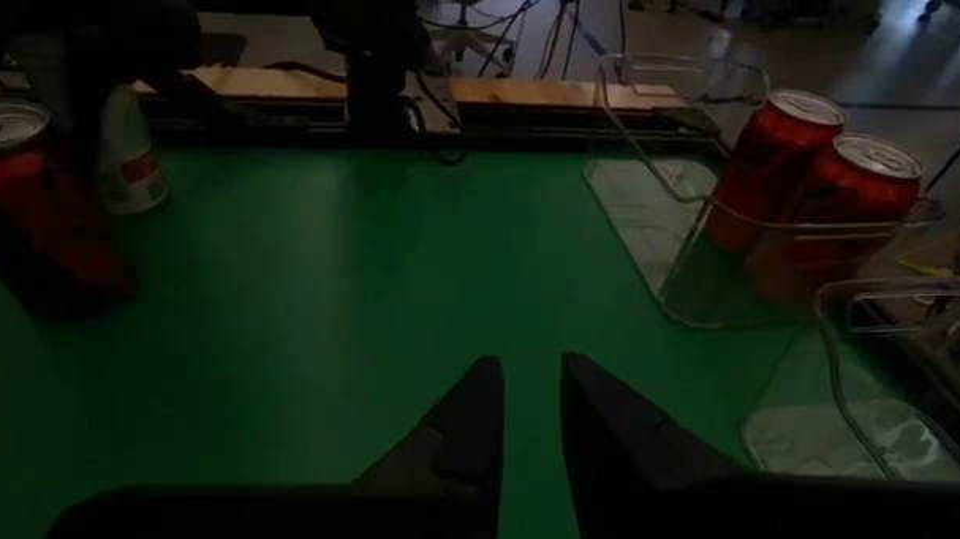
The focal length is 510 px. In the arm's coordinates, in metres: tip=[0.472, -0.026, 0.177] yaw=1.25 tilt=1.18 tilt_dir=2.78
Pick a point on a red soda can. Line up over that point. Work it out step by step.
Red soda can: pixel (34, 222)
Where the gripper would land: below the image
Error right in the image ≈ -0.236 m
Error up in the image ≈ 0.155 m
Image right, in the arm's axes = (cos(yaw), sin(yaw)) = (cos(1.25), sin(1.25)) = (0.315, 0.949)
Image up, in the arm's axes = (-sin(yaw), cos(yaw)) = (-0.949, 0.315)
Move = error right · image right + error up · image up = -0.236 · (0.315, 0.949) + 0.155 · (-0.949, 0.315) = (-0.221, -0.175) m
New position = tip + move = (0.472, -0.026) + (-0.221, -0.175) = (0.251, -0.201) m
Length of the move = √((-0.221)² + (-0.175)²) = 0.282 m
Lined up to begin with (within 0.02 m)? 0.282 ≥ 0.02, so no
